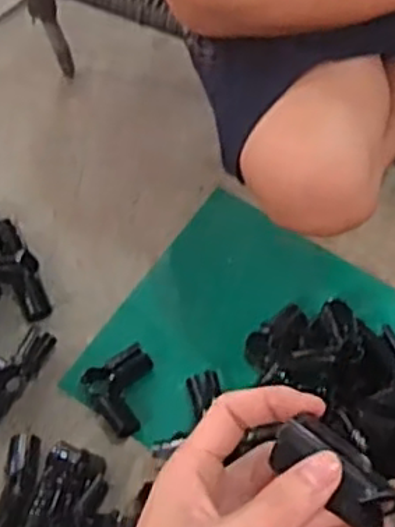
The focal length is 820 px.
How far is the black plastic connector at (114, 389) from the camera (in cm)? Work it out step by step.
Opposite edges: (91, 366), (129, 438)
True size ≈ 8.9 cm
Size in the image = √((129 − 91)² + (438 − 366)²) = 81 px
Depth = focal length × true size ÷ size in the image = 820 × 8.9 ÷ 81 = 90.1 cm
